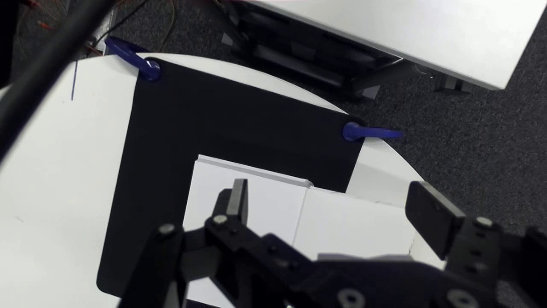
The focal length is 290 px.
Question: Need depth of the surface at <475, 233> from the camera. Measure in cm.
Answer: 10.4

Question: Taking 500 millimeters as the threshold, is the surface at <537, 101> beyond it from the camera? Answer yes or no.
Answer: yes

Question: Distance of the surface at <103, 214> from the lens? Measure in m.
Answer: 0.524

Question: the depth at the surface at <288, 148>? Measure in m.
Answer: 0.470

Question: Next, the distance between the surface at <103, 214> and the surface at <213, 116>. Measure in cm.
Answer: 27.2

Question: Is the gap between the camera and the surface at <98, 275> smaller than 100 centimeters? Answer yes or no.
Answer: yes

